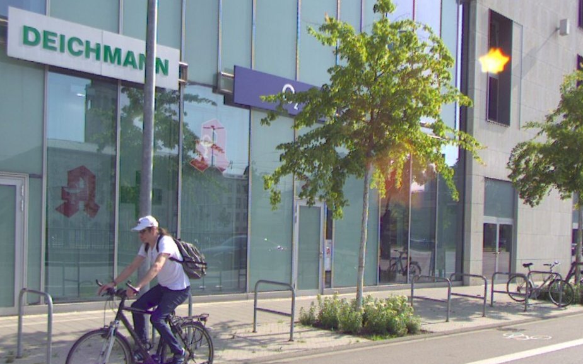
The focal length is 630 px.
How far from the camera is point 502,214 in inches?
896

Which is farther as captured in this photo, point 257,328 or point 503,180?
point 503,180

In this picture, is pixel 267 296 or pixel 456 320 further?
pixel 267 296

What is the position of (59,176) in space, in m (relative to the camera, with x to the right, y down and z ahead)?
(-4.32, -0.10, 11.34)

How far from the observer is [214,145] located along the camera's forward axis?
16698 mm

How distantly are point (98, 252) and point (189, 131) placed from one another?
17476mm

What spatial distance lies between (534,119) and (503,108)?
70.9 inches

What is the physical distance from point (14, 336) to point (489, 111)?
17912 mm

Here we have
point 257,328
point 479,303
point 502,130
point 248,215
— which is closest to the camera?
point 257,328

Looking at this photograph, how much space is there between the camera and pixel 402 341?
399 inches

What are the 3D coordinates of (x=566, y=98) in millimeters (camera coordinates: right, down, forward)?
(7621, -2187, 18786)

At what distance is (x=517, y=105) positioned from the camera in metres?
23.6

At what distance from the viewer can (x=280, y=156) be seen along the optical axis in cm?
1073

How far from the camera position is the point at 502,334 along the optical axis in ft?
36.7

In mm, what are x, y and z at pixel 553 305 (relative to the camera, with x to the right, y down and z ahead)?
(6538, 3025, 16380)

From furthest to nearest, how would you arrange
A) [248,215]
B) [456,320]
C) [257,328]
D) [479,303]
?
[479,303], [248,215], [456,320], [257,328]

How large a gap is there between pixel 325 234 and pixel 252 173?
291 centimetres

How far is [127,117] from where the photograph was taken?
16333 millimetres

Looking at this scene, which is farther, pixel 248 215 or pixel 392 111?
pixel 248 215

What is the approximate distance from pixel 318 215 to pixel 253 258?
2.41m

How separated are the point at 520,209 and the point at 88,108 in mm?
15666

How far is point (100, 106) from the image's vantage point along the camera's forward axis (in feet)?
53.6

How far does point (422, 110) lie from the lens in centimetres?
1101
